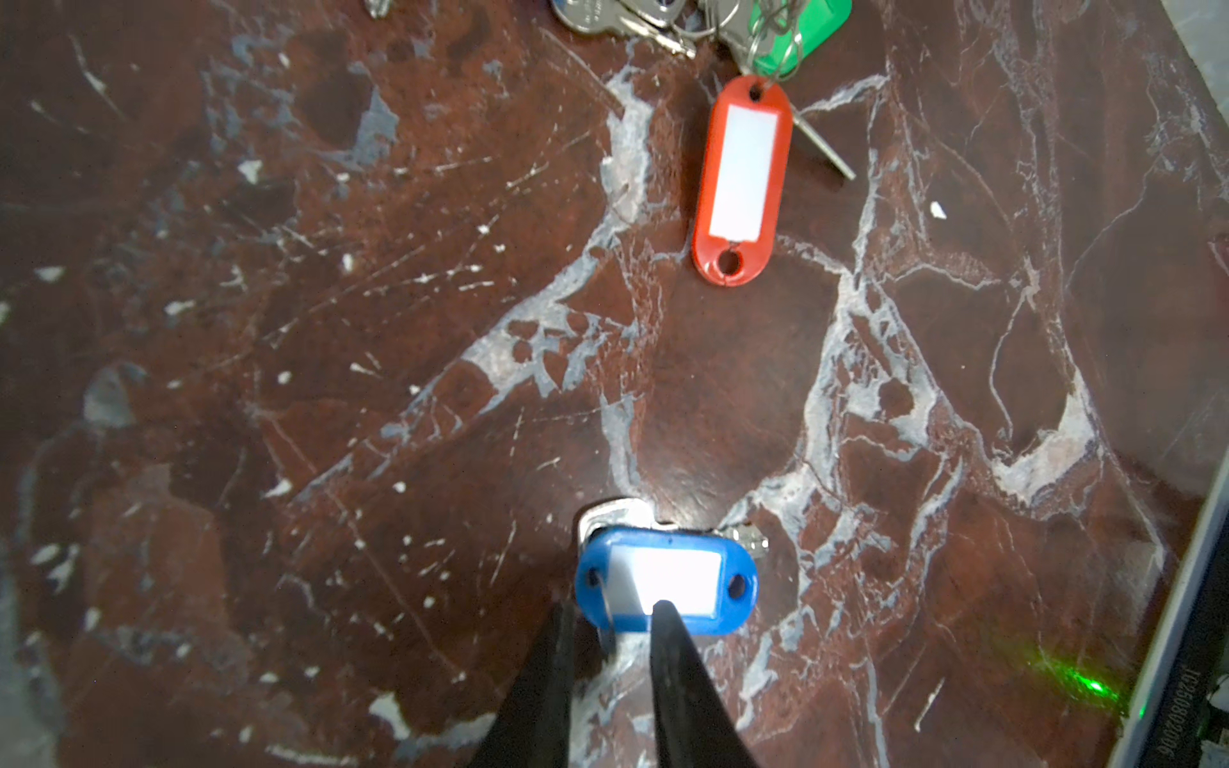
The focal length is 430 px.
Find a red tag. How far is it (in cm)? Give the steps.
Pixel: (753, 118)
Endpoints: (703, 175), (782, 187)
Apparent span = √((782 − 703)² + (187 − 175)²) = 80 px
Real span ≈ 2.3 cm
Distance = focal length × real span / apparent span = 430 × 2.3 / 80 = 12.4 cm
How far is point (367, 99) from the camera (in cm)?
9.8
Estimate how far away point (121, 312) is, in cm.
8.2
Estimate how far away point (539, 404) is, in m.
0.104
